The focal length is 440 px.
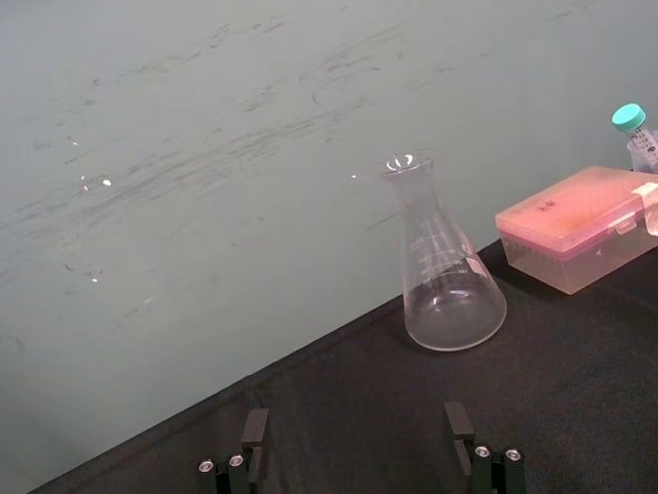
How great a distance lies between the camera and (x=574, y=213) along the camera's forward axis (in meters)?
0.333

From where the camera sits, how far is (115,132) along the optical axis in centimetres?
53.3

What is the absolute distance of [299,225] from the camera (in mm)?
620

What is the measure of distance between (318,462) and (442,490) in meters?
0.090

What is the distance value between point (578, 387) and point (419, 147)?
441 millimetres

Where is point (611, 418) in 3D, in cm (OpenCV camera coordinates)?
(15.0, 9.1, 22.5)

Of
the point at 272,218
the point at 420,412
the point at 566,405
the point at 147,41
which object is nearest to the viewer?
the point at 566,405

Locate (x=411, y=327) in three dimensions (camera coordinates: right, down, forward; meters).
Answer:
(0.067, 0.065, 0.354)

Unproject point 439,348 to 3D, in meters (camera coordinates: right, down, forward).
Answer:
(0.086, 0.079, 0.337)

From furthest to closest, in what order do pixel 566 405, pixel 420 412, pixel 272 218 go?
pixel 272 218 → pixel 420 412 → pixel 566 405

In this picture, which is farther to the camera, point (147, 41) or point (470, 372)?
point (147, 41)

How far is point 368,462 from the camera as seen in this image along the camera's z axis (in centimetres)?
27.3

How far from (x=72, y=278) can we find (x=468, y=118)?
58.0cm

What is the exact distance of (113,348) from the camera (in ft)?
1.977

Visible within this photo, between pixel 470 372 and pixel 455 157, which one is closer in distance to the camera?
pixel 470 372

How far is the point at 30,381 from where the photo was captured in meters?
0.587

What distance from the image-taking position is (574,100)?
2.212 feet

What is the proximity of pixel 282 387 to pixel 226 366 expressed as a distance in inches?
11.53

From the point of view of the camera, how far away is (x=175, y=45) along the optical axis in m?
0.525

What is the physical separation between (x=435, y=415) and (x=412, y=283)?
0.100m

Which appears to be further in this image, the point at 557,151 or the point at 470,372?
the point at 557,151

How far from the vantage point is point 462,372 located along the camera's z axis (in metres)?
0.307

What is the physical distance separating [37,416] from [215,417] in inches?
14.66
